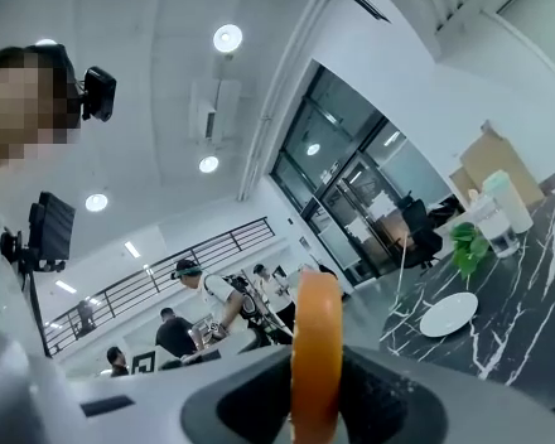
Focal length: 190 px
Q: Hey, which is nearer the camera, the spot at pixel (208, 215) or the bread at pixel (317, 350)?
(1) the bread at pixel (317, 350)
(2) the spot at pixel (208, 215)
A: (1) the bread at pixel (317, 350)
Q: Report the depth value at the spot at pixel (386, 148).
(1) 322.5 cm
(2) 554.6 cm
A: (1) 322.5 cm
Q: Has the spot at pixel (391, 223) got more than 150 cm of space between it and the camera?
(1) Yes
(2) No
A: (1) Yes
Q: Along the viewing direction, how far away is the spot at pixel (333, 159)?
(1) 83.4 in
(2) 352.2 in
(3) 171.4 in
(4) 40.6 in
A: (3) 171.4 in
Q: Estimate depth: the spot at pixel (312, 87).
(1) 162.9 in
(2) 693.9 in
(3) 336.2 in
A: (1) 162.9 in
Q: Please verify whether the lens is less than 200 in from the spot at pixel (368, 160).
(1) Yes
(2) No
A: (1) Yes
